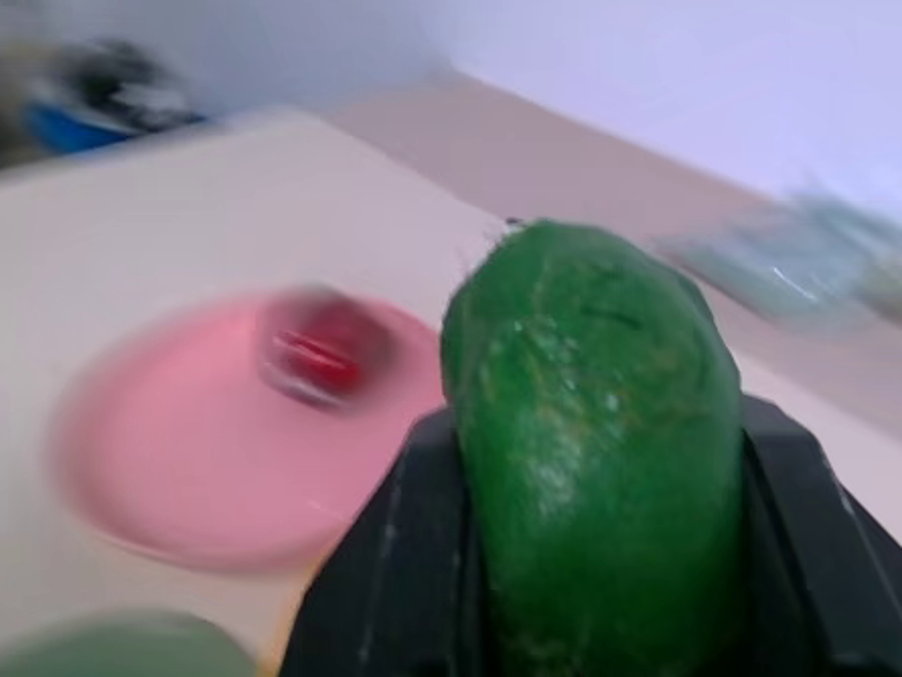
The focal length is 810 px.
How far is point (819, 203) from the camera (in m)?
0.567
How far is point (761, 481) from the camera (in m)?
0.070
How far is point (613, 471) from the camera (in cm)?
6.3
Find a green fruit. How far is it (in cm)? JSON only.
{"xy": [588, 367], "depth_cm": 6.5}
